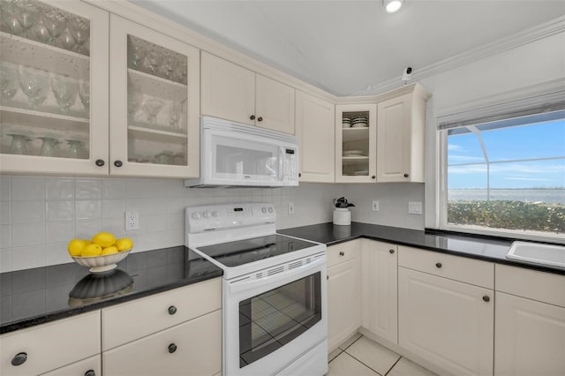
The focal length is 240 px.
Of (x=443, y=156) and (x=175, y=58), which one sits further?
(x=443, y=156)

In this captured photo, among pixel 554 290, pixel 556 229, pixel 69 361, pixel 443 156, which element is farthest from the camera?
pixel 443 156

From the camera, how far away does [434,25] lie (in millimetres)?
1788

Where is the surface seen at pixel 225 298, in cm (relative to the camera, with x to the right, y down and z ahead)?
(-29, 56, 119)

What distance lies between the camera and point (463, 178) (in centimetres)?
209

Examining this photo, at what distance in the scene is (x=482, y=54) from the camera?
73.3 inches

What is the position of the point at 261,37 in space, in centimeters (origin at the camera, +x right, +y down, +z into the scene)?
(-18, -127, 199)

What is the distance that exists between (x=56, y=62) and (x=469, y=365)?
279 centimetres

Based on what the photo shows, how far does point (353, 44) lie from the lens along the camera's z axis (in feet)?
6.88

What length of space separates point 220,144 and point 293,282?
0.97 m

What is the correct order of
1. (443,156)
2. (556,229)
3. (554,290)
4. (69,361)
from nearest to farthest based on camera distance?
(69,361)
(554,290)
(556,229)
(443,156)

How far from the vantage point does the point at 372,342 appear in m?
1.99

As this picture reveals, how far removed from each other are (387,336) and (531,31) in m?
2.46

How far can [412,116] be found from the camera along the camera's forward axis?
2012mm

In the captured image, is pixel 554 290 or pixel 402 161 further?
pixel 402 161

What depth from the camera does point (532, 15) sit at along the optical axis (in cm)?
158

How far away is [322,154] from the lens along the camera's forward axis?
7.17 ft

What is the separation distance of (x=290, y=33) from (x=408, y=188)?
181cm

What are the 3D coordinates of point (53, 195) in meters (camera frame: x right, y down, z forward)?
(-1.23, 0.04, 1.26)

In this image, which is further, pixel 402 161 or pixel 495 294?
pixel 402 161

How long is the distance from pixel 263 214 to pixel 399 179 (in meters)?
1.24

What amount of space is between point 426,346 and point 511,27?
7.67 ft

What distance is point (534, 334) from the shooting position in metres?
1.25
